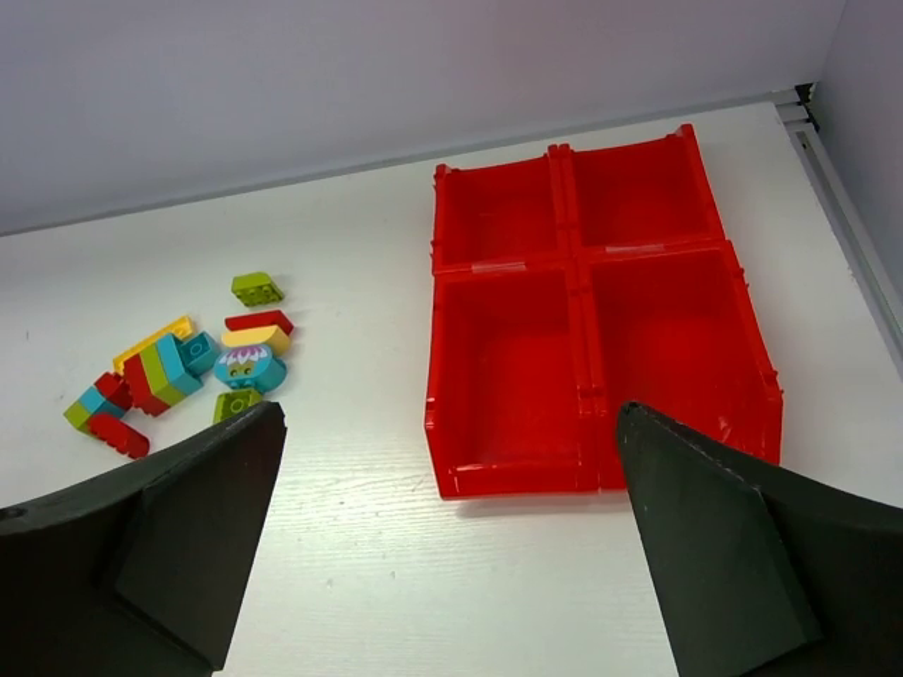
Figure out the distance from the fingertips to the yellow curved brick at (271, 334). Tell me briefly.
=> Close to 43.6 centimetres.
